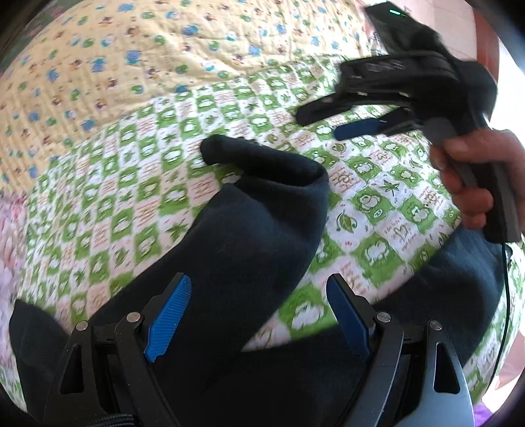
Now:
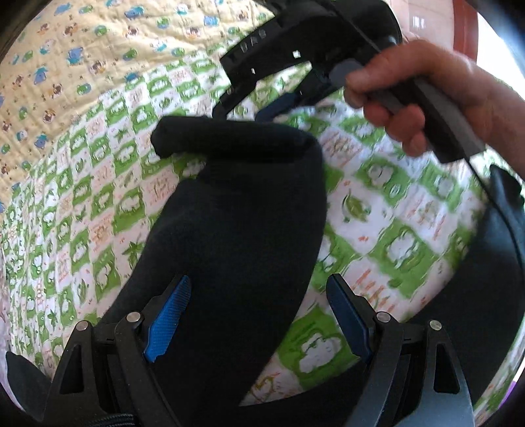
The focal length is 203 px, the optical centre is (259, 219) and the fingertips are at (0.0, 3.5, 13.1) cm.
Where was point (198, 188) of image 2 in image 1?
[237, 192]
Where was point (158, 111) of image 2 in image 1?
[203, 125]
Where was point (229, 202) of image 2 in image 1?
[255, 208]
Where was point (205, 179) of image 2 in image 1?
[243, 187]
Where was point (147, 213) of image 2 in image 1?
[190, 204]
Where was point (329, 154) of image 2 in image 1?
[334, 182]
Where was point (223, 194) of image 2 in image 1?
[252, 201]
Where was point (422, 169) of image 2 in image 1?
[404, 201]
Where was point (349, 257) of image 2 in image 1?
[337, 253]
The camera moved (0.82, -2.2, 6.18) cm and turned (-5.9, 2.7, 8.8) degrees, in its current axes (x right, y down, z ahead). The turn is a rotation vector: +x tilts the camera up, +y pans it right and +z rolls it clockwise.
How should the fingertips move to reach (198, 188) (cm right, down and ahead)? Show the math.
In image 1: (237, 192)
Lens distortion: too large to triangulate
Depth by eye ≈ 14.9 cm
Right of the camera ≈ -4.7 cm
Down from the camera ≈ -2.4 cm
Offset = (right, down, depth) − fingertips = (-4.7, -2.4, 14.9) − (0.0, 3.5, 13.1) = (-4.7, -5.9, 1.8) cm
Is that point where the fingertips would close? no
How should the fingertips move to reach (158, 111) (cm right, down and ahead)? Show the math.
In image 1: (203, 125)
Lens distortion: too large to triangulate
Depth by eye ≈ 24.2 cm
Right of the camera ≈ -14.9 cm
Down from the camera ≈ -16.1 cm
Offset = (right, down, depth) − fingertips = (-14.9, -16.1, 24.2) − (0.0, 3.5, 13.1) = (-14.9, -19.6, 11.1) cm
Is that point where the fingertips would close? no
